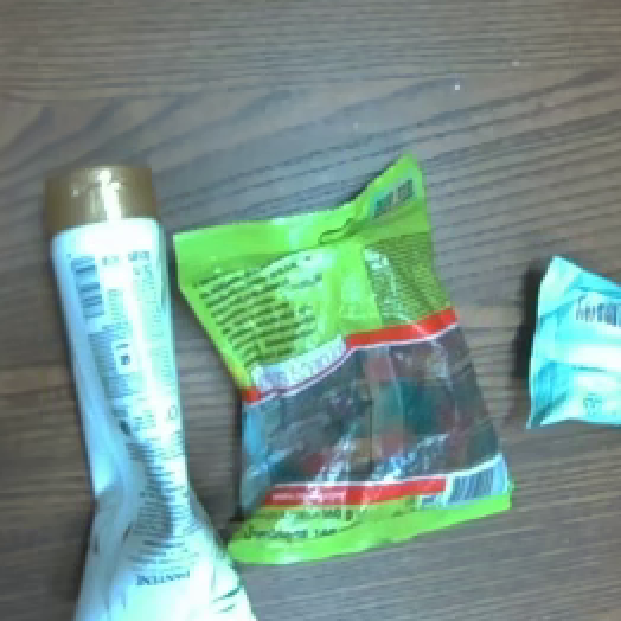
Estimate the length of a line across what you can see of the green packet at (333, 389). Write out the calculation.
Actual size ≈ 15.5 cm
Endpoints: (284, 219), (379, 545)
Size in the image = sqrt((379 - 284)^2 + (545 - 219)^2) = 340 px
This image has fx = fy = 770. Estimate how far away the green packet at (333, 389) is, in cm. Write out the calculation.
Distance from the camera = focal length * actual size / size in the image = 770 * 15.5 / 340 = 35.1 cm
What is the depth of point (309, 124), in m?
0.396
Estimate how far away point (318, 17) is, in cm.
40.7
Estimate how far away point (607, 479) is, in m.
0.395
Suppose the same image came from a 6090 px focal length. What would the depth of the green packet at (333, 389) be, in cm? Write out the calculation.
Distance from the camera = focal length * actual size / size in the image = 6090 * 15.5 / 340 = 277.6 cm
